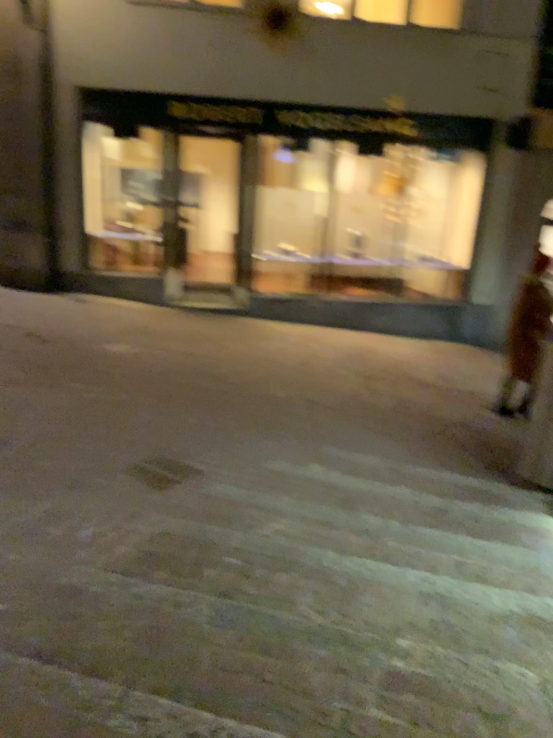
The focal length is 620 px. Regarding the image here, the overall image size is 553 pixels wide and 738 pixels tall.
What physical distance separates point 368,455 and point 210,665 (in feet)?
9.62

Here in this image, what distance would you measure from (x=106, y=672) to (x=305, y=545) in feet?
4.25

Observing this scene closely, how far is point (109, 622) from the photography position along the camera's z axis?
224cm

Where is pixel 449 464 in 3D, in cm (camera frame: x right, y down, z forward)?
(138, 82, 492)

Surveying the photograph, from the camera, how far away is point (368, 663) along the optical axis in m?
2.13

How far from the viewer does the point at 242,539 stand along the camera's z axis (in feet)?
10.0

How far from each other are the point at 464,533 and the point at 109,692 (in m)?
2.25

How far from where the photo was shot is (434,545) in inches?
128

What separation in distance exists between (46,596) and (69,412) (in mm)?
2325

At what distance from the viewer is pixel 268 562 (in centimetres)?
283

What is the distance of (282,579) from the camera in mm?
2672

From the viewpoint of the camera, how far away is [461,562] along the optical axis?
3.06 metres

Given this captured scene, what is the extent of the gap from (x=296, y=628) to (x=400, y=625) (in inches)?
16.2

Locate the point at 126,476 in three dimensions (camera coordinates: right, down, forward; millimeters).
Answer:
(-892, 688, 3715)

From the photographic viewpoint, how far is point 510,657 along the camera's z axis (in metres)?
2.23

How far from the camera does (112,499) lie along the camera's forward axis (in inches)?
132

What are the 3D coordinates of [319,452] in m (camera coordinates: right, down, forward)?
(0.34, 0.70, 4.71)
